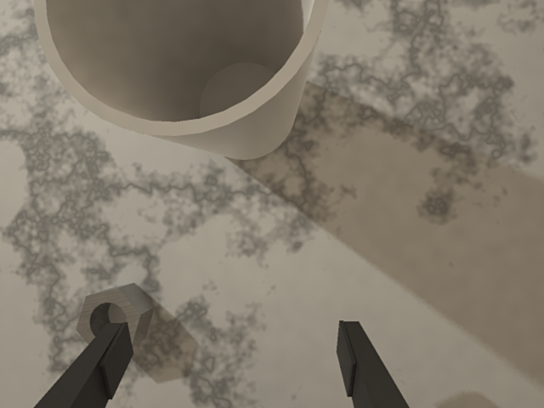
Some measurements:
- Kindly provide the distance between the cup at column 187, row 65 and the nut at column 127, row 301. Give it in inches.
- around 3.9 inches
- Tell me the distance between the camera and the surface at column 365, row 91. Give it in inches.
- around 5.9 inches
- Distance from the surface at column 216, row 165 to the surface at column 160, row 32 (inches)?
- around 2.3 inches
- What's the distance from my viewpoint to the surface at column 127, row 180 (inches)?
- around 6.3 inches
- What depth does the camera see the nut at column 127, row 301 at (inches)?
- around 5.6 inches
- distance camera the cup at column 187, row 65
Give it in inches.
- around 5.3 inches
